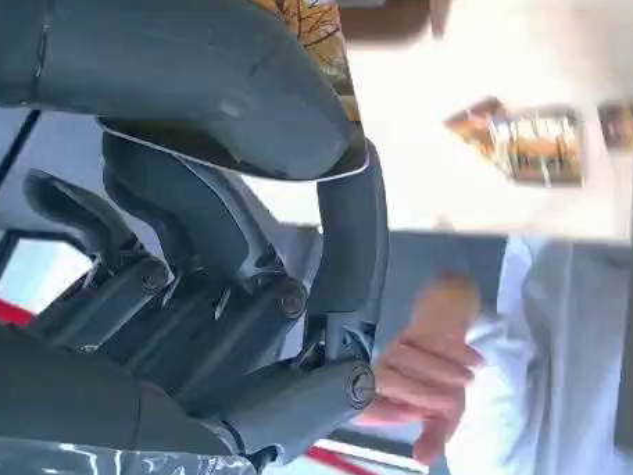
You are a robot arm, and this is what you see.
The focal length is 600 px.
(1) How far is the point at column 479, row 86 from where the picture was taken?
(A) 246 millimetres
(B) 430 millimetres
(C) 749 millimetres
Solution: B
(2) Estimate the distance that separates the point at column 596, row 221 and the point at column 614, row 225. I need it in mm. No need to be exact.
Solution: 16 millimetres.
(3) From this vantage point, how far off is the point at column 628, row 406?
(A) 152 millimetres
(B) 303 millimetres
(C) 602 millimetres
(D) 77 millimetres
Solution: B
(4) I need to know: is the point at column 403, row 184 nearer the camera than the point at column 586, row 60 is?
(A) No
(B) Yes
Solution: A
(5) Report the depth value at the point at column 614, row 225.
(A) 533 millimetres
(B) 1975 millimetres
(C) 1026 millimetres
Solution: A
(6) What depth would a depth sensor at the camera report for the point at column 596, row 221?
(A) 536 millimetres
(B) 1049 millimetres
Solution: A
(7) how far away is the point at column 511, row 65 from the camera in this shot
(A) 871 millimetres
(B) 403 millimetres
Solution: B
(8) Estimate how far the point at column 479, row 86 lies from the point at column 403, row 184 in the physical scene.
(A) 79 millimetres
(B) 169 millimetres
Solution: B
